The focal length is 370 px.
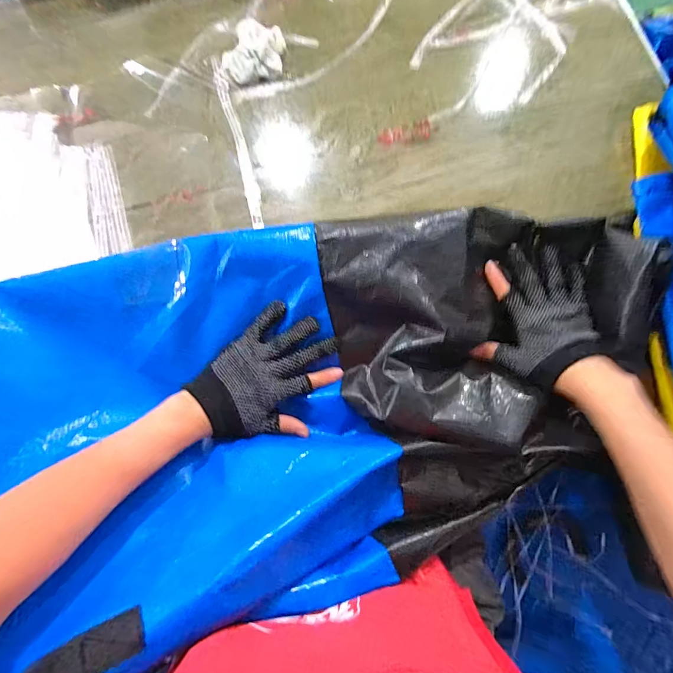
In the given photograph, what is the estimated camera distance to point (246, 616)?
30.5 cm

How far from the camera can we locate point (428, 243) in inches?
14.96

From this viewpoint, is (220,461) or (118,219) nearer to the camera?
(220,461)

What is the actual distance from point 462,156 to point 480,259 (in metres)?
0.146

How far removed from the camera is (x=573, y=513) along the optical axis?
0.791 meters

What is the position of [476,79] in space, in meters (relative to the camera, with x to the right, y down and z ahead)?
(0.178, -0.326, 0.469)

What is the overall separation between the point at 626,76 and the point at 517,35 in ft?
0.480

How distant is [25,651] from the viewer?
0.894ft

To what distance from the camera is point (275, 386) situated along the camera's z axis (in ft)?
1.322

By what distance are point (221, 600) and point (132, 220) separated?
0.424m

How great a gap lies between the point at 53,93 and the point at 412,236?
1.720 feet

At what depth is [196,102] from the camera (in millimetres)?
486

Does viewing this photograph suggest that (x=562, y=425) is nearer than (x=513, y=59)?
Yes

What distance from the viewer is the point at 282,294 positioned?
40.2 centimetres

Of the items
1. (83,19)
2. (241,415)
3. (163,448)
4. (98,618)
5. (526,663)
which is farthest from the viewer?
(526,663)

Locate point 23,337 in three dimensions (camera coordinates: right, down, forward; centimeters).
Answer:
(-32.1, 0.1, 38.3)

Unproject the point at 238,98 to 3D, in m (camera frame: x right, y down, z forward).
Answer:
(-0.126, -0.306, 0.477)

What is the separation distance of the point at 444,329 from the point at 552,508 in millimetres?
662

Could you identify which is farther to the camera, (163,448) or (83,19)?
(83,19)

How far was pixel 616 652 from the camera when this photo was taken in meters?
0.739

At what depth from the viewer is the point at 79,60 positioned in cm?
52.3

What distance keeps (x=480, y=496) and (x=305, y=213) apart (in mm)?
376

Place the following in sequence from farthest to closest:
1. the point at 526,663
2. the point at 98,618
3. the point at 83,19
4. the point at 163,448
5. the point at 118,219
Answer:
the point at 526,663
the point at 83,19
the point at 118,219
the point at 163,448
the point at 98,618
